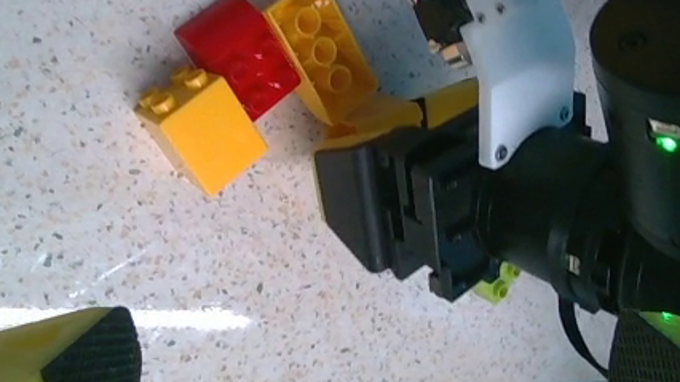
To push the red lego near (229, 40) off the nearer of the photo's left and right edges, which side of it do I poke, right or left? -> right
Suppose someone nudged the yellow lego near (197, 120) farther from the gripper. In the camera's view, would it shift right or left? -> left
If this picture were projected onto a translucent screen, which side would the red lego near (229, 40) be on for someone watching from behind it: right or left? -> right
